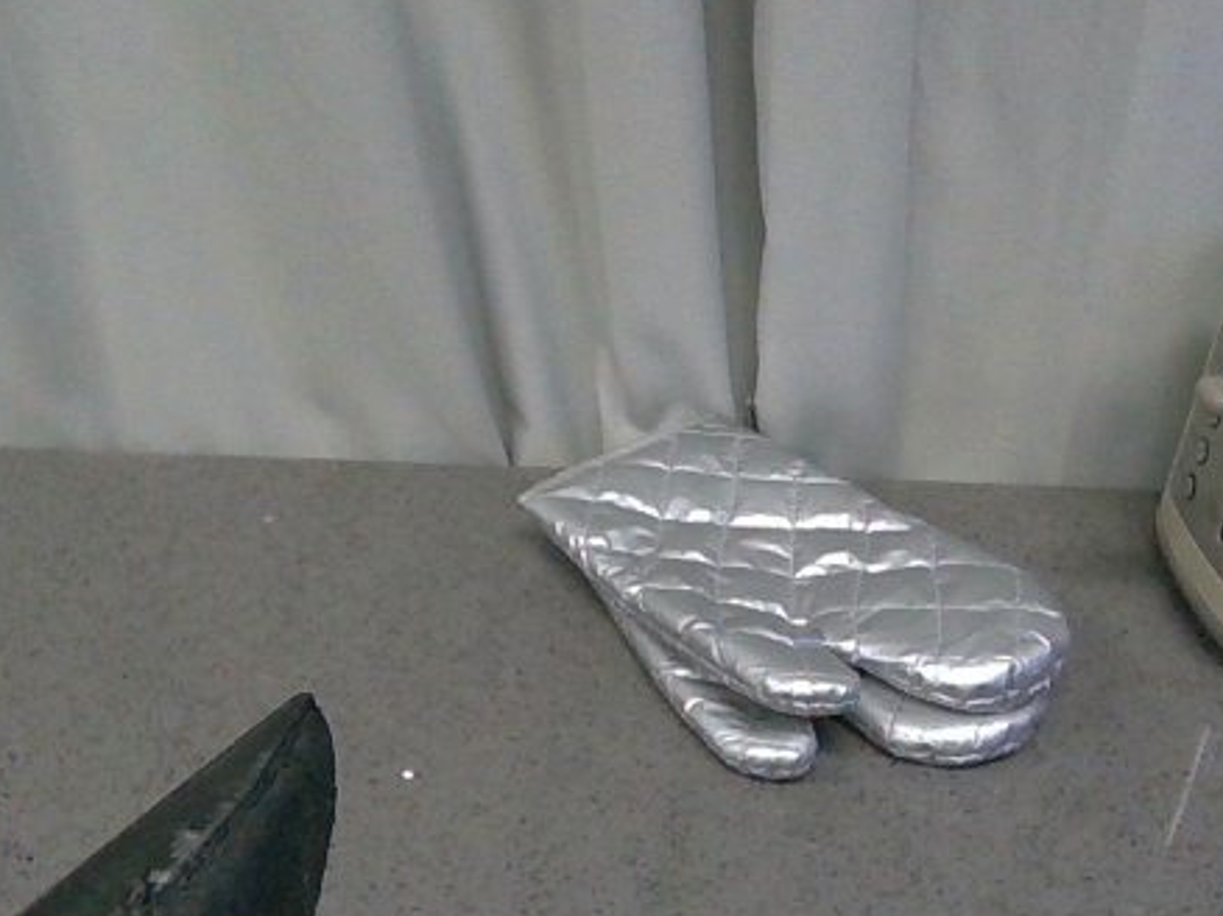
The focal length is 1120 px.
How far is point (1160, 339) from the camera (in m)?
0.625
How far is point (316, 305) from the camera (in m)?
0.644
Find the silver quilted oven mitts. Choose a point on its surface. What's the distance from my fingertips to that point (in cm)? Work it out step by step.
Where the fingertips would meet: pixel (792, 718), depth ≈ 10.2 cm
Silver quilted oven mitts: pixel (794, 596), depth ≈ 54.3 cm
Forward = object depth - fingertip depth = 54.3 - 10.2 = 44.1 cm
Right of the fingertips ≈ 4.5 cm
Down from the fingertips ≈ 2.0 cm
Total distance = sqrt(forward^2 + right^2 + down^2) = sqrt(44.1^2 + 4.5^2 + 2.0^2) = 44.4 cm
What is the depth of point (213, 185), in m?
0.608
